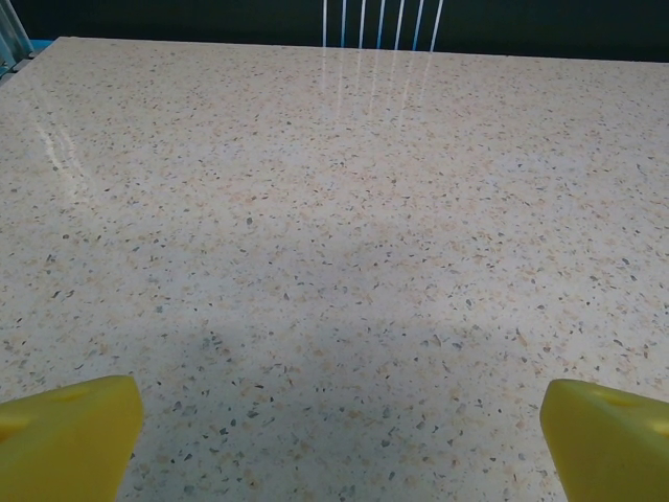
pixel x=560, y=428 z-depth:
3.4 in
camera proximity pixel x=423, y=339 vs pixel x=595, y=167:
pixel x=423, y=339
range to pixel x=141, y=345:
7.1 in
